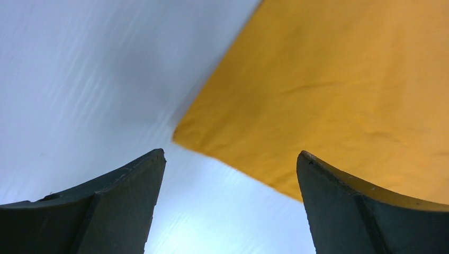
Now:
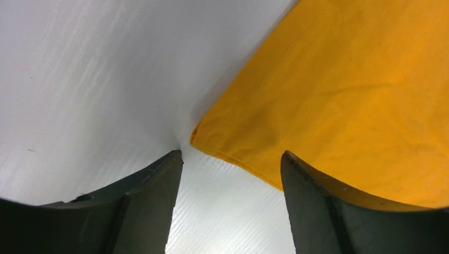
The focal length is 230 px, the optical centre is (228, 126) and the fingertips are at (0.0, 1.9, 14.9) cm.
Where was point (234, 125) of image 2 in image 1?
[209, 124]
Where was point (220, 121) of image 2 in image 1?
[196, 121]
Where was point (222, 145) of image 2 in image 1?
[200, 142]
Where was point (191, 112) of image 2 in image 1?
[171, 115]
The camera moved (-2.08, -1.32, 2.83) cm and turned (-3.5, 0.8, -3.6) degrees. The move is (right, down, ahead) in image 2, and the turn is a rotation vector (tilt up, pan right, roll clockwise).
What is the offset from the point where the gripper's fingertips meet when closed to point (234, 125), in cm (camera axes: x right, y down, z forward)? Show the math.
In image 1: (209, 124)
Lens distortion: small
Without the rotation = (209, 124) rotated by (3.5, -0.8, 3.6) degrees = (206, 109)
Shift in x = 206 - 234 = -28 px
Pixels from centre = 206 - 228 = -22 px
Depth = (focal length * move right - pixels from centre * move ahead) / shift = (230 * (-2.08) - (-22) * 2.83) / (-28) = (-478.4 - (-62.26)) / (-28) = -416.14 / (-28) = 14.9 cm
Right of the camera = (x - centre x) * depth / focal length = (234 - 228) * 14.9 / 230 = 0.4 cm
Down from the camera = (y - centre y) * depth / focal length = (125 - 126) * 14.9 / 230 = -0.1 cm
From the fingertips = (right, down, depth) - fingertips = (0.4, -0.1, 14.9) - (0.0, 1.9, 14.9) = (0.4, -2.0, 0.0) cm
Would the fingertips close on that exact spot? no
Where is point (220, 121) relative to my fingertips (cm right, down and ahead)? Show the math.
In image 1: (196, 121)
Lens distortion: small
Without the rotation = (196, 121) rotated by (3.5, -0.8, 3.6) degrees = (193, 105)
Shift in x = 193 - 220 = -27 px
Pixels from centre = 193 - 228 = -35 px
Depth = (focal length * move right - pixels from centre * move ahead) / shift = (230 * (-2.08) - (-35) * 2.83) / (-27) = (-478.4 - (-99.05)) / (-27) = -379.35 / (-27) = 14.1 cm
Right of the camera = (x - centre x) * depth / focal length = (220 - 228) * 14.1 / 230 = -0.5 cm
Down from the camera = (y - centre y) * depth / focal length = (121 - 126) * 14.1 / 230 = -0.3 cm
From the fingertips = (right, down, depth) - fingertips = (-0.5, -0.3, 14.1) - (0.0, 1.9, 14.9) = (-0.5, -2.2, -0.8) cm
Would the fingertips close on that exact spot? no
